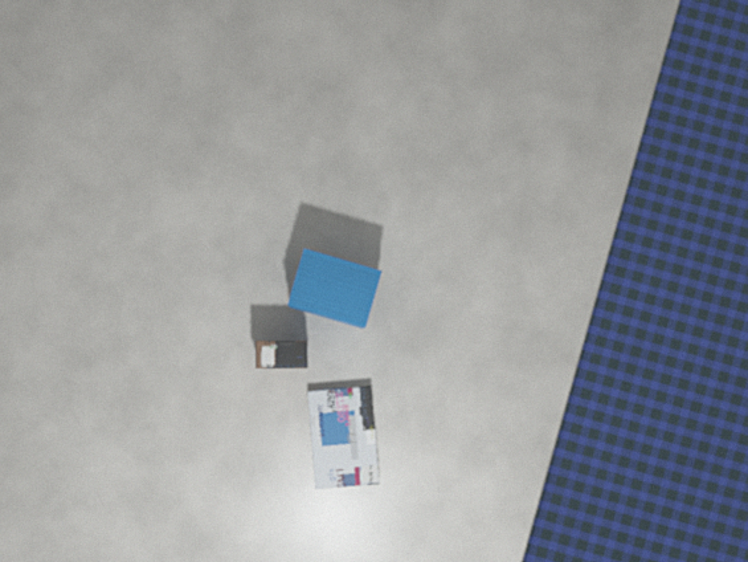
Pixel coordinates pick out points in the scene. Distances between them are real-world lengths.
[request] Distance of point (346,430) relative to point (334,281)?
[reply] 15 cm
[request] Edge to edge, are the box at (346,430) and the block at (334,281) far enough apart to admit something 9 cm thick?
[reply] nope
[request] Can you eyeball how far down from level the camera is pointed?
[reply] 85°
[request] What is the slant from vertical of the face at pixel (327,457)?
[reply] 90°
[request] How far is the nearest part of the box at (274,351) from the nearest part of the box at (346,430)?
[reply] 2 cm
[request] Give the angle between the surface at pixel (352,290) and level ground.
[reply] 0°
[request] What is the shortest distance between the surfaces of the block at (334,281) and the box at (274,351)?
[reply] 3 cm
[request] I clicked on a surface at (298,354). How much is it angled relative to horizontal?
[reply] 1°
